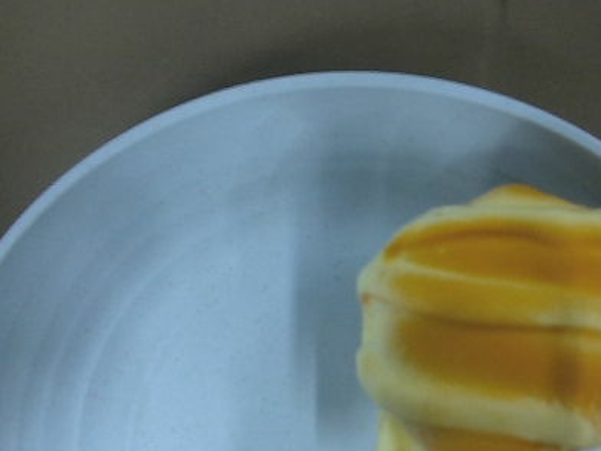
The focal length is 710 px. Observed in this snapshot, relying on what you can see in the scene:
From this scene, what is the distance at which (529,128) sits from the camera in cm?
16.5

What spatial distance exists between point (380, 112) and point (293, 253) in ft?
0.130

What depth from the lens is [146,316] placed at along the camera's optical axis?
0.177 metres

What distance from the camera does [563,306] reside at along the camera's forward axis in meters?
0.125

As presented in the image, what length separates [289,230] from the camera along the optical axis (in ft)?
0.562

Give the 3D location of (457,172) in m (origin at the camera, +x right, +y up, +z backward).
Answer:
(0.037, 0.013, -0.166)

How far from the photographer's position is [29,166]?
0.180m

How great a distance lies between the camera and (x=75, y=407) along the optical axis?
0.589 feet

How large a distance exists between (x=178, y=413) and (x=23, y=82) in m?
0.089

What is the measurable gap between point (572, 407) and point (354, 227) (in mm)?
66

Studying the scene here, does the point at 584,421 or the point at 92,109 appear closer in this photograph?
the point at 584,421

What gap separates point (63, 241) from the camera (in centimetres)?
16.8

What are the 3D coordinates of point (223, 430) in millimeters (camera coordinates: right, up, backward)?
(-19, -51, -180)

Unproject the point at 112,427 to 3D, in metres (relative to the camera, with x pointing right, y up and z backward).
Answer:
(-0.047, -0.051, -0.181)

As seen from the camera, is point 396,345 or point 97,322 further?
point 97,322

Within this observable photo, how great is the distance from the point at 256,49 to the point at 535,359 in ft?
0.316

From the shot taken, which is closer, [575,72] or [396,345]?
[396,345]

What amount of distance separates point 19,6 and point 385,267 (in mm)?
109

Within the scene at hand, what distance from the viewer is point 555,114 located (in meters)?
0.167

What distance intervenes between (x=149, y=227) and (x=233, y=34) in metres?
0.050

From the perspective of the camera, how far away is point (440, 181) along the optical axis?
0.548 feet
